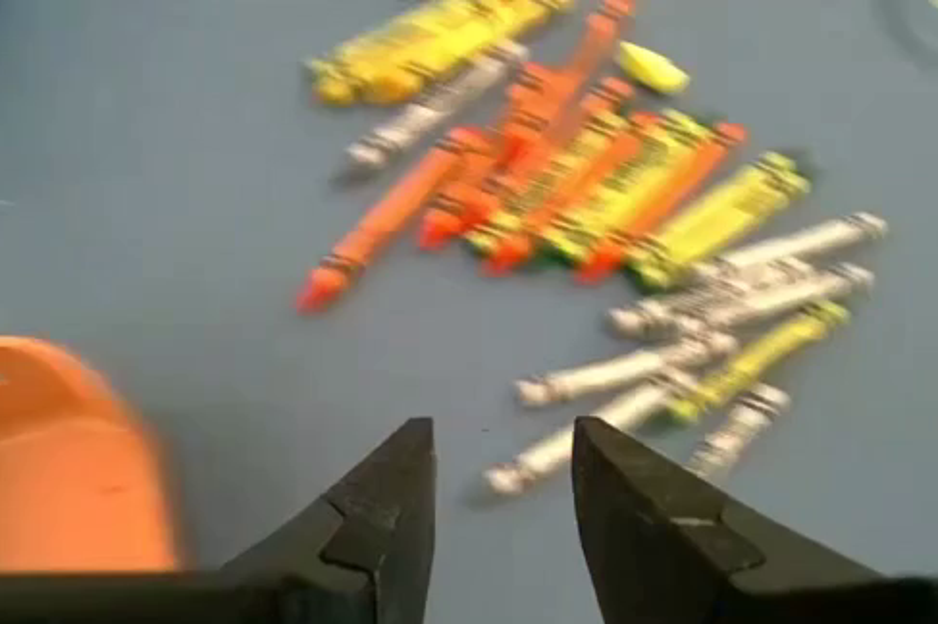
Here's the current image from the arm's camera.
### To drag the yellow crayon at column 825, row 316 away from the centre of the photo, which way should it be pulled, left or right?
right

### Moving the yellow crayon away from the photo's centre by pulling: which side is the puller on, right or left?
right

